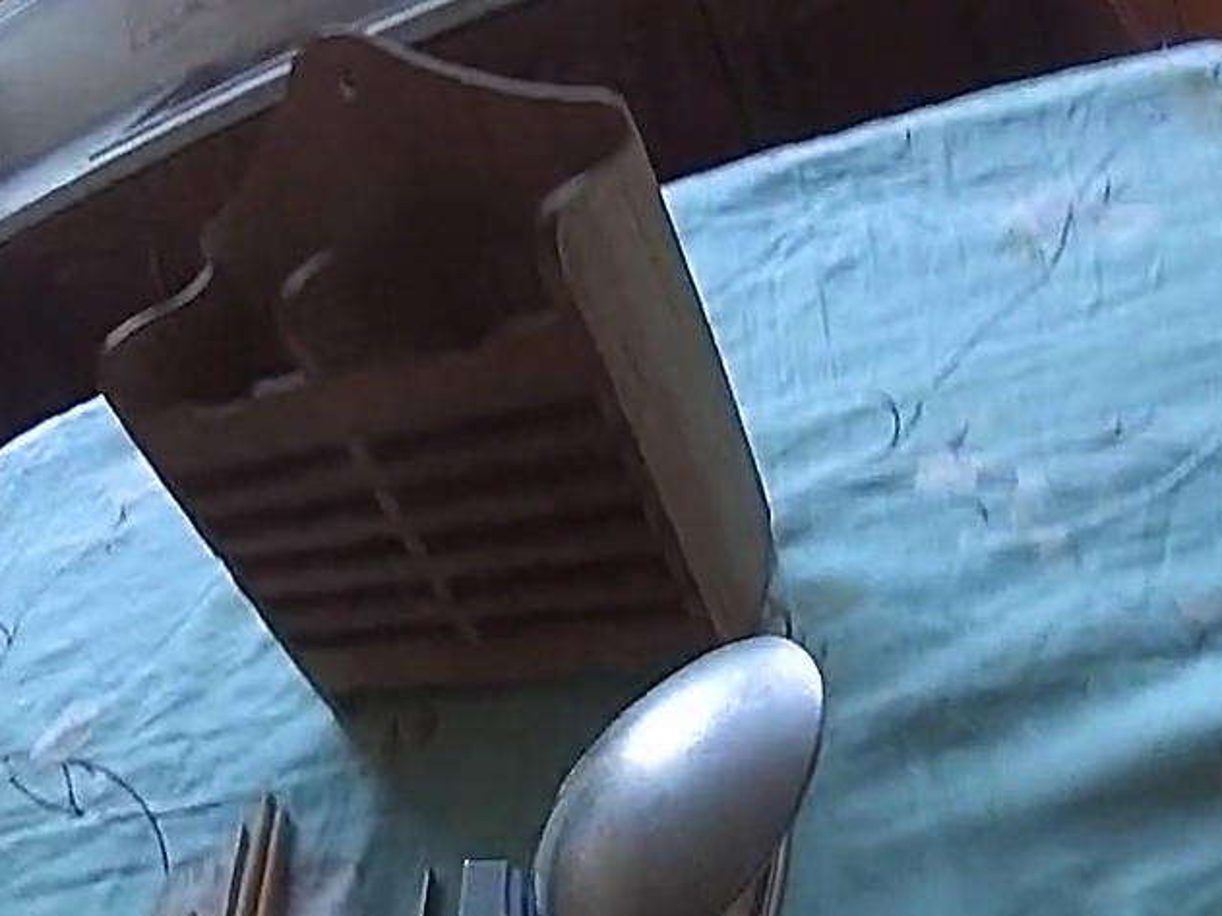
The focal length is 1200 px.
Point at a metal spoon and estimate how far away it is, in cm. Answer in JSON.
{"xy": [680, 798], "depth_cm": 10.3}
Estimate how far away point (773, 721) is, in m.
0.108
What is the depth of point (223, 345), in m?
0.336
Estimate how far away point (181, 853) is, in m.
0.355
